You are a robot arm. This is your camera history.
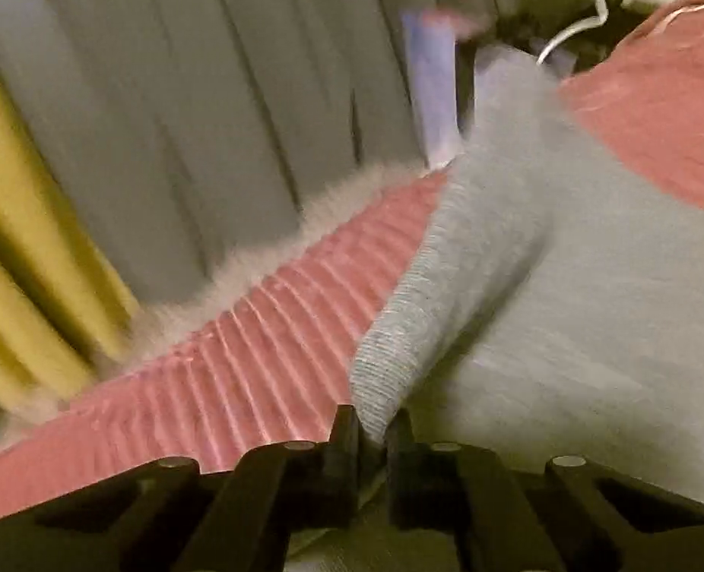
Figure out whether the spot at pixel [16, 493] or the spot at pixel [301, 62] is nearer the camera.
The spot at pixel [16, 493].
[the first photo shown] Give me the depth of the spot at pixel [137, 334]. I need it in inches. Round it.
43 inches.
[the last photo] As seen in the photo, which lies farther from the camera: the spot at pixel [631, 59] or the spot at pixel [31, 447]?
The spot at pixel [631, 59].
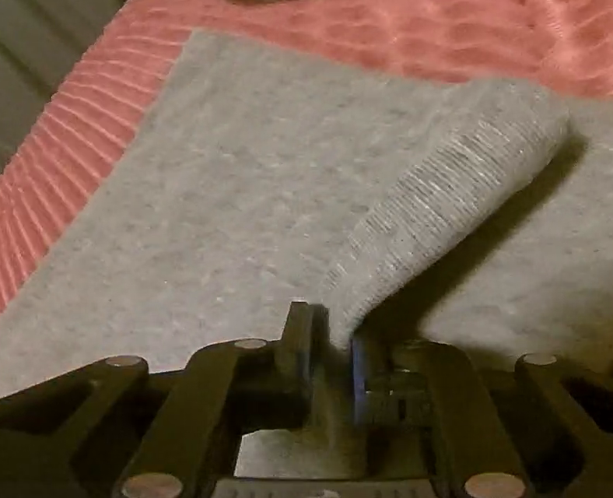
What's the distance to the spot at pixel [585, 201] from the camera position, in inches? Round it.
5 inches.
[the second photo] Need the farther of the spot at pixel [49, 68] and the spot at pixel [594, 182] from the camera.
The spot at pixel [49, 68].
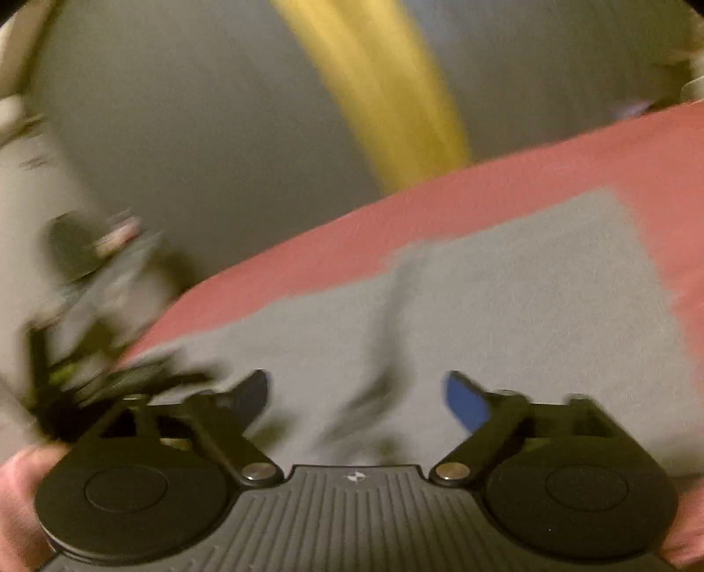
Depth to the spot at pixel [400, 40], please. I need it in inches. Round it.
33 inches.
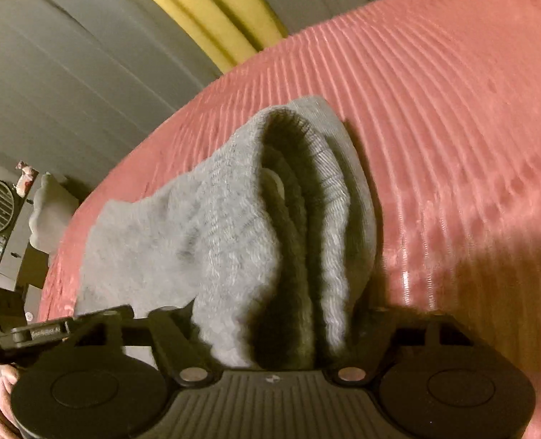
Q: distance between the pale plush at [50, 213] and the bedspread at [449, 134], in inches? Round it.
64 inches.
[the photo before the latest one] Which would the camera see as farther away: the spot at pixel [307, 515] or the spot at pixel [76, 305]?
The spot at pixel [76, 305].
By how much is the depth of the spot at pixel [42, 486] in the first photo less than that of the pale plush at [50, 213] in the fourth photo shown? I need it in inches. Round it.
34 inches.
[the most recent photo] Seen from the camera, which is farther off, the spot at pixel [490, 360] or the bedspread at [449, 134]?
The bedspread at [449, 134].
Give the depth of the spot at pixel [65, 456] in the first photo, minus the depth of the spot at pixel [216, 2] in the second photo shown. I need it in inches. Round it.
-5 inches.
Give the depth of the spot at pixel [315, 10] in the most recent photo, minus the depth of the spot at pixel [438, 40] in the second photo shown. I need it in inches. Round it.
22 inches.
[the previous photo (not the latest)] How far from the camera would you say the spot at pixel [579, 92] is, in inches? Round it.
31 inches.
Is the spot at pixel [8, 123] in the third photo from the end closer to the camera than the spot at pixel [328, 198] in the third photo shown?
Yes.
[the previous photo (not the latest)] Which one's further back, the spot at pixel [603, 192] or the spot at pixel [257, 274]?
The spot at pixel [257, 274].
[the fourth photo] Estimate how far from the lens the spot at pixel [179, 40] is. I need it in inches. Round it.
34 inches.
